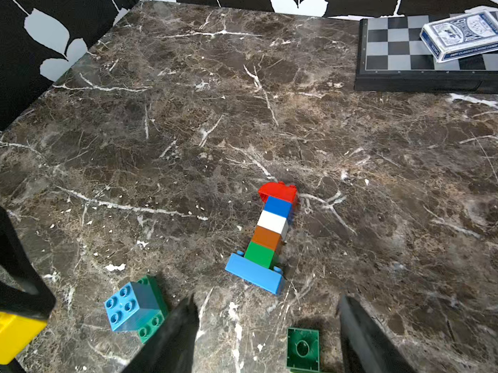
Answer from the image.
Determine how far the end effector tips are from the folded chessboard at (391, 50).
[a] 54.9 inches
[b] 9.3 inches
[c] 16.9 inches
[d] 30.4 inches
c
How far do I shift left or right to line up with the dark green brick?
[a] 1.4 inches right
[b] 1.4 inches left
a
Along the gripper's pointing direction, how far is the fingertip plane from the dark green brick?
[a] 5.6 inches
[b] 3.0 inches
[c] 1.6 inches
b
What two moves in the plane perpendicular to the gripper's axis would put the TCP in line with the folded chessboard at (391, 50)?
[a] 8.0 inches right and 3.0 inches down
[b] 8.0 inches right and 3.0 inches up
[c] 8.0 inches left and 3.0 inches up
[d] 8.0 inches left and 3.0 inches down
b
